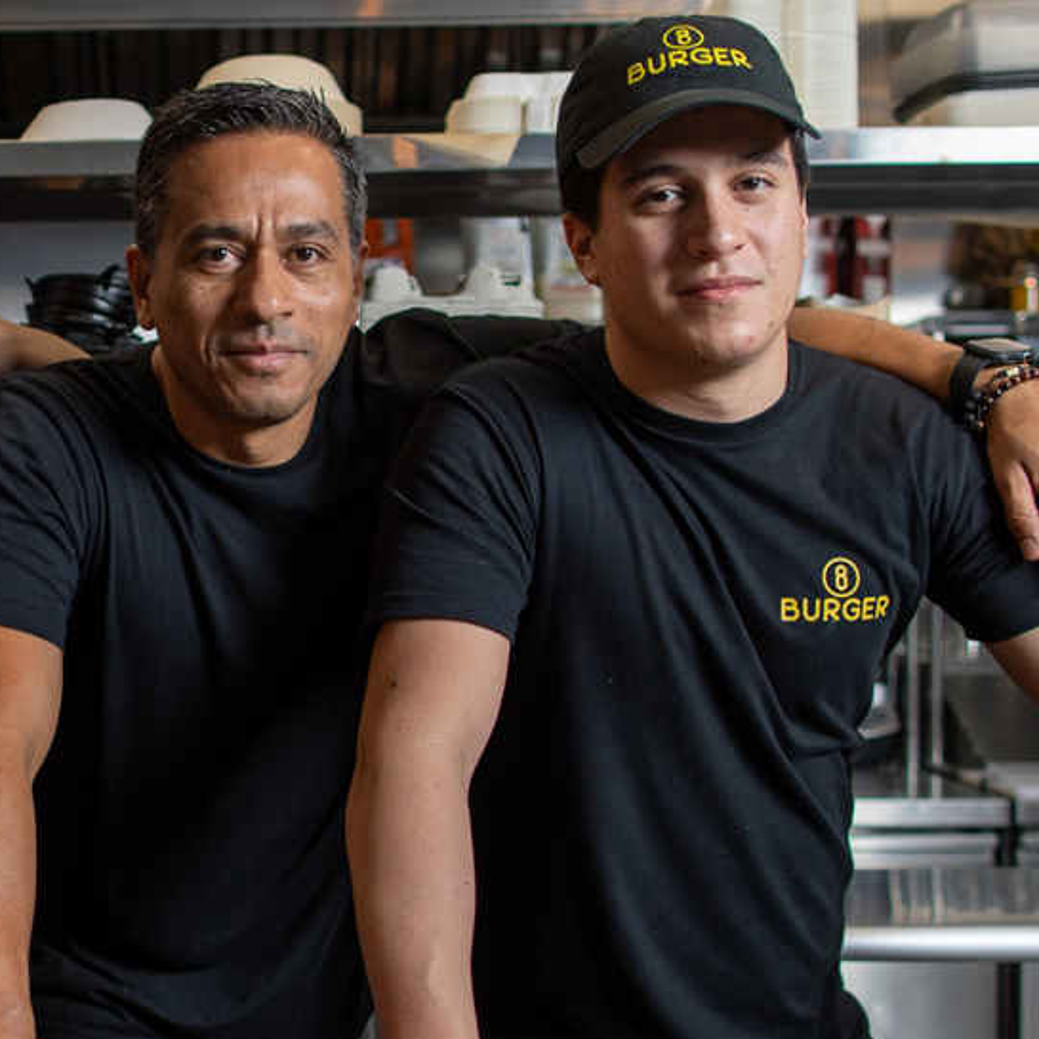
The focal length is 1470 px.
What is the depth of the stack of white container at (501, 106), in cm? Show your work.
Endpoints: (449, 106), (558, 104)
Actual size: about 16.0 cm
Apparent size = sqrt((558 - 449)^2 + (106 - 104)^2) = 109 px
Depth = focal length * actual size / apparent size = 1470 * 16.0 / 109 = 215.8 cm
